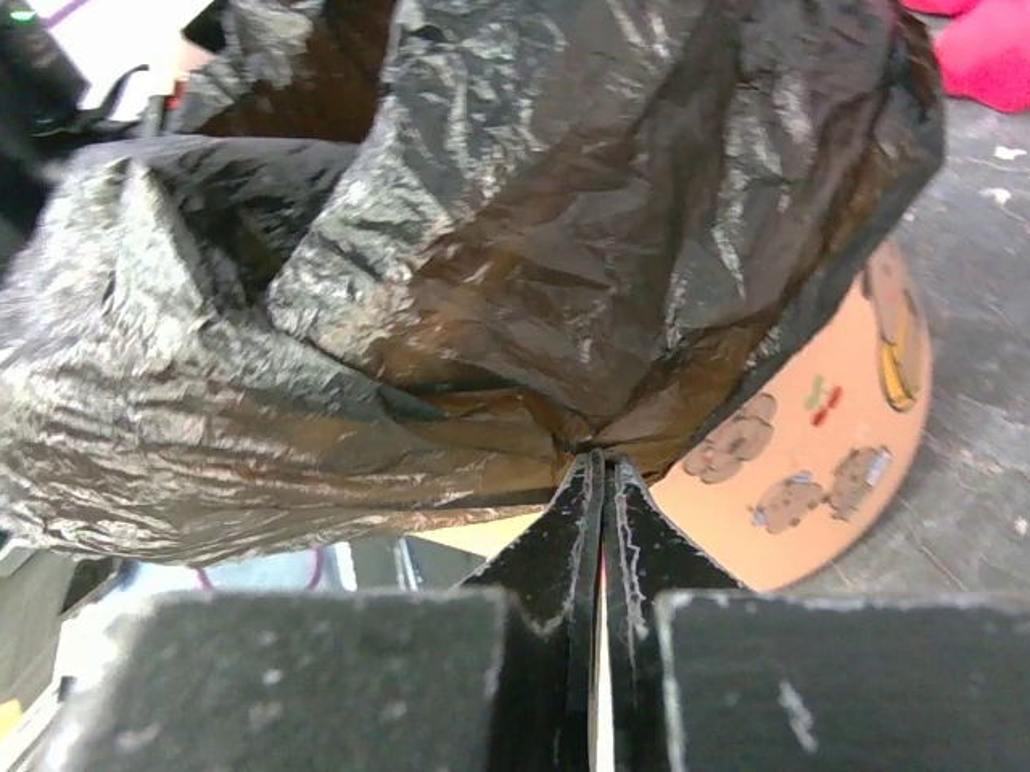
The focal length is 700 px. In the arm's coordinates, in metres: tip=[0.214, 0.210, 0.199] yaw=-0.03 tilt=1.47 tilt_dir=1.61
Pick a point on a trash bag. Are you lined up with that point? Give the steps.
Trash bag: at (322, 341)
Going straight down, the gripper lands at: (603, 466)
Offset right in the picture: about -0.012 m
Offset up in the picture: about 0.002 m
Picture right, in the arm's axes = (cos(yaw), sin(yaw)) = (cos(-0.03), sin(-0.03)) = (1.000, -0.030)
Picture up, in the arm's axes = (-sin(yaw), cos(yaw)) = (0.030, 1.000)
Move = offset right * picture right + offset up * picture up = -0.012 * (1.000, -0.030) + 0.002 * (0.030, 1.000) = (-0.012, 0.002) m
Goal = tip + move = (0.214, 0.210) + (-0.012, 0.002) = (0.202, 0.212) m
Distance to move = sqrt((-0.012)^2 + 0.002^2) = 0.012 m
Lined up (within 0.02 m)? 0.012 < 0.02, so yes
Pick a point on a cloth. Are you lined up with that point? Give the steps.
Cloth: at (1024, 49)
Going straight down, the gripper lands at: (603, 466)
Offset right in the picture: about 0.131 m
Offset up in the picture: about 0.240 m
Picture right, in the arm's axes = (cos(yaw), sin(yaw)) = (cos(-0.03), sin(-0.03)) = (1.000, -0.030)
Picture up, in the arm's axes = (-sin(yaw), cos(yaw)) = (0.030, 1.000)
Move = offset right * picture right + offset up * picture up = 0.131 * (1.000, -0.030) + 0.240 * (0.030, 1.000) = (0.138, 0.236) m
Goal = tip + move = (0.214, 0.210) + (0.138, 0.236) = (0.352, 0.446) m
Distance to move = sqrt(0.138^2 + 0.236^2) = 0.273 m
Lined up (within 0.02 m)? 0.273 >= 0.02, so no
